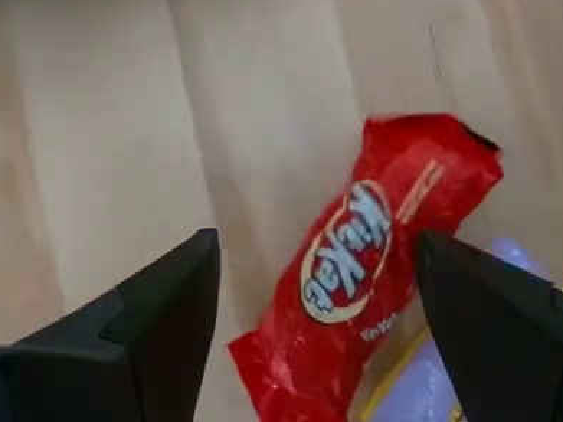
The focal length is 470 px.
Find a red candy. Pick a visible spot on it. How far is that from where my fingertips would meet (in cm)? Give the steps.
Where the fingertips would meet: pixel (320, 248), depth: about 11.0 cm
Red candy: pixel (367, 262), depth: about 10.9 cm
Forward = object depth - fingertip depth = 10.9 - 11.0 = -0.1 cm
Right of the fingertips: about 1.1 cm
Down from the fingertips: about 0.3 cm
Straight-line distance = sqrt(forward^2 + right^2 + down^2) = sqrt((-0.1)^2 + 1.1^2 + 0.3^2) = 1.1 cm
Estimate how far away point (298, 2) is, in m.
0.134
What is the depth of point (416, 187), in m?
0.109
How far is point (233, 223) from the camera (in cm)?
12.7
